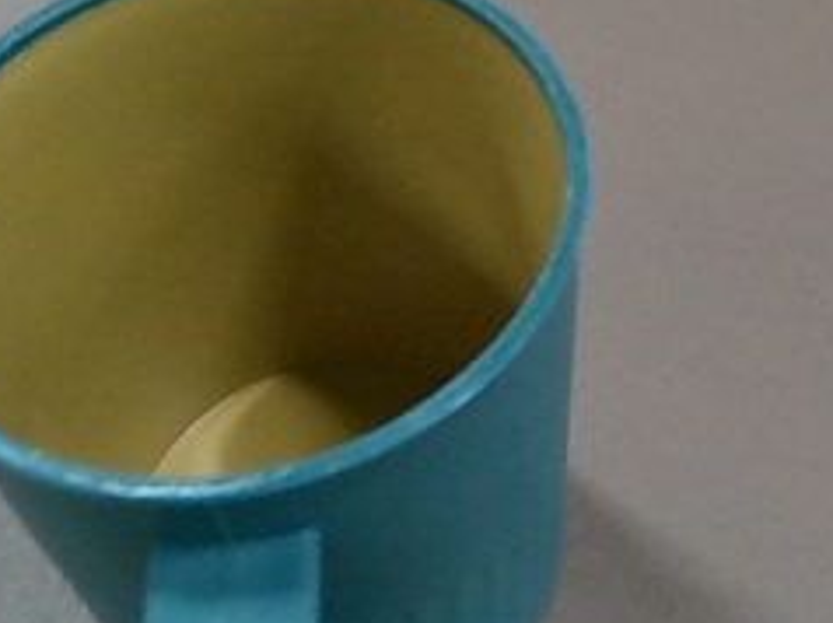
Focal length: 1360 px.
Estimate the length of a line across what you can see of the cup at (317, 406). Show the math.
Physical size ≈ 6.6 cm
Endpoints: (54, 556), (575, 261)
Size in pixels = √((575 - 54)² + (556 - 261)²) = 599 px
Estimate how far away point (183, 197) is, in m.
0.213
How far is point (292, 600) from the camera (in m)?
0.135
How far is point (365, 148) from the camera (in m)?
0.211
